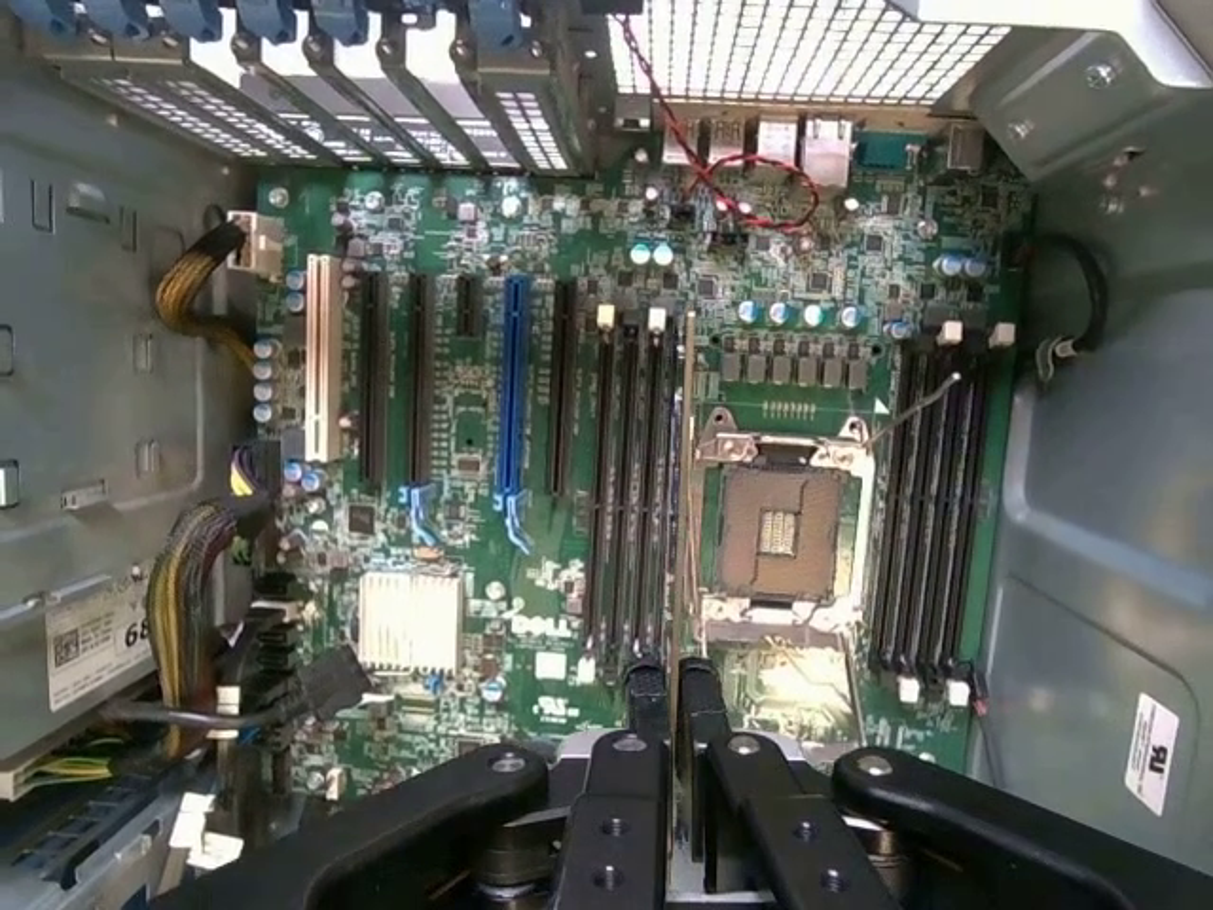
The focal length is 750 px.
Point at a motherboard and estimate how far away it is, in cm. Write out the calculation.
Location: (599, 425)
Edge pixels: (284, 479), (1003, 446)
Span in pixels = sqrt((1003 - 284)^2 + (479 - 446)^2) = 720 px
True span ≈ 30.7 cm
Depth = focal length * true span / span in pixels = 750 * 30.7 / 720 = 32.0 cm
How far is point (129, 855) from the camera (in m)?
0.276
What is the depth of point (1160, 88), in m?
0.170
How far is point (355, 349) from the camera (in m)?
0.322
